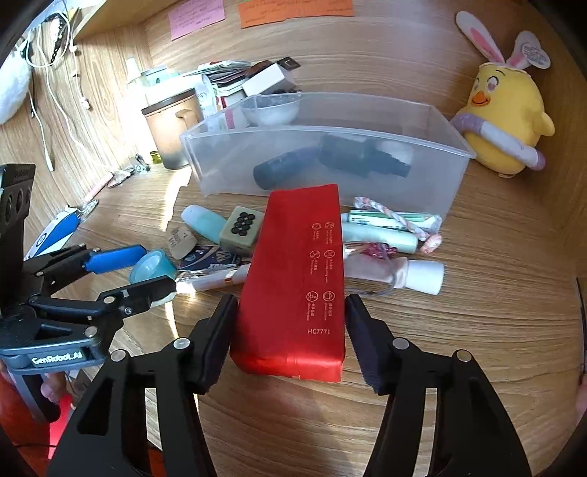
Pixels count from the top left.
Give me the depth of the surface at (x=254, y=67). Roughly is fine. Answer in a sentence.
The camera's distance to the surface at (x=254, y=67) comes out to 28 cm.
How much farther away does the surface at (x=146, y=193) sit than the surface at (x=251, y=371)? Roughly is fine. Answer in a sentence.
The front-to-back separation from the surface at (x=251, y=371) back to the surface at (x=146, y=193) is 18 cm.
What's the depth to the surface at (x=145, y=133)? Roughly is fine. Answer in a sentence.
The image puts the surface at (x=145, y=133) at a depth of 31 cm.
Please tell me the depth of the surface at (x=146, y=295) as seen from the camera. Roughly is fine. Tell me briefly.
The surface at (x=146, y=295) is at a depth of 12 cm.
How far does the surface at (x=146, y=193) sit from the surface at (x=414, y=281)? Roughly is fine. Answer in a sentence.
Measured in 3D, the distance from the surface at (x=414, y=281) to the surface at (x=146, y=193) is 34 cm.
